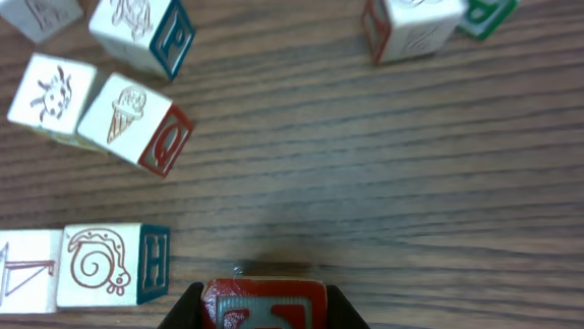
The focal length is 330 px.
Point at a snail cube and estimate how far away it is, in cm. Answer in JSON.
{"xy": [113, 274], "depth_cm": 11.9}
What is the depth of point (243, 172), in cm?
15.5
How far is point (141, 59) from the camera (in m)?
0.152
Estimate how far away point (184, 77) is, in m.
0.167
